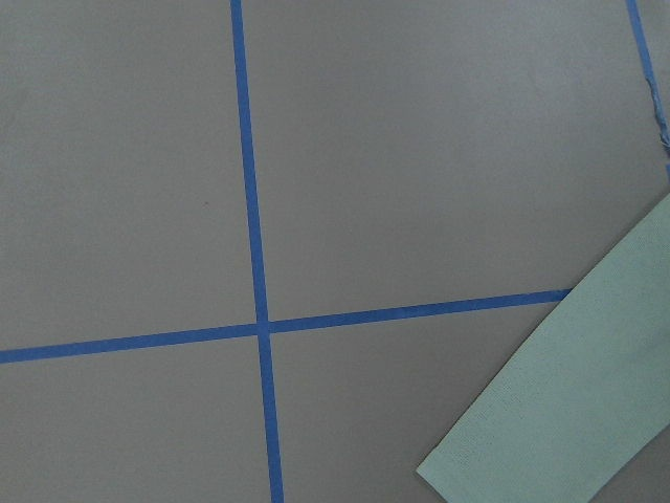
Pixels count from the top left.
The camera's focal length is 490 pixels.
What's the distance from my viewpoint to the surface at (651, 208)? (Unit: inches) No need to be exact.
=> about 18 inches
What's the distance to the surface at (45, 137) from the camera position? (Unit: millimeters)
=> about 424 millimeters
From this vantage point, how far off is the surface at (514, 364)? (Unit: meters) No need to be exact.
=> about 0.42 meters
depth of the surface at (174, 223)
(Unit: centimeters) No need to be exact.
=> about 42 centimeters
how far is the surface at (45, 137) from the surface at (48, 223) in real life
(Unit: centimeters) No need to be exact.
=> about 8 centimeters
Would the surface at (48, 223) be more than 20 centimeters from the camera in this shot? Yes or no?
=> yes
